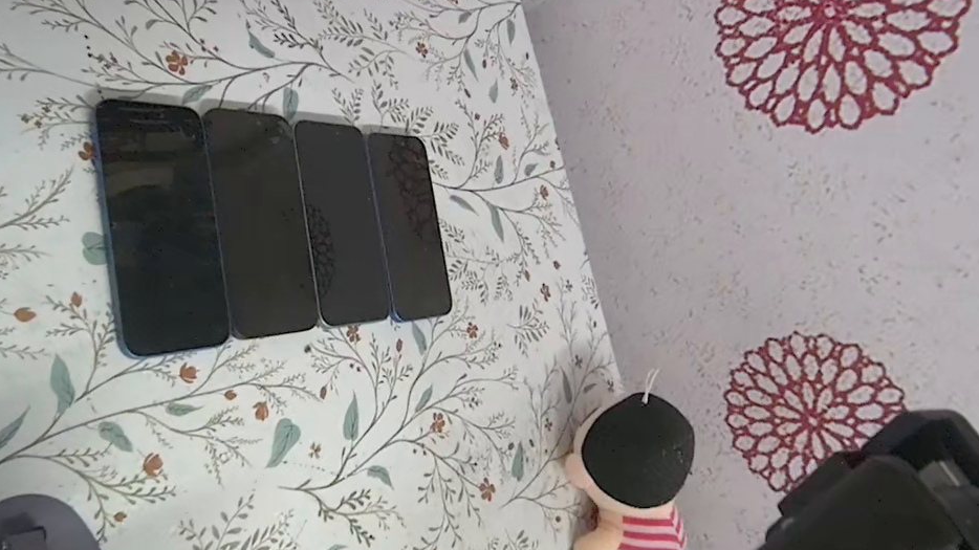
Operator: The plush doll at column 629, row 459 is where the phone at column 161, row 241 needs to go. Does it have to move closer to the camera or farther from the camera?
Robot: Farther.
Operator: Move the phone at column 161, row 241, not the camera: which way, horizontally, gets it centred in the image?
Robot: Right.
Operator: width of the phone at column 161, row 241 less than 3 cm? Answer yes or no.
Robot: No.
Operator: What is the depth of the phone at column 161, row 241 relative to the striped shirt at column 650, row 546, as seen from the camera: farther or closer?
Robot: Closer.
Operator: Moving the striped shirt at column 650, row 546 toward the phone at column 161, row 241: up or down, as seen in the picture?
Robot: Up.
Operator: If the robot picked up the striped shirt at column 650, row 546, would it need to carry it left or right to reach the phone at column 161, row 241?
Robot: Left.
Operator: Going by the photo, to move the plush doll at column 629, row 459 to where the phone at column 161, row 241 is, would you go right or left?
Robot: Left.
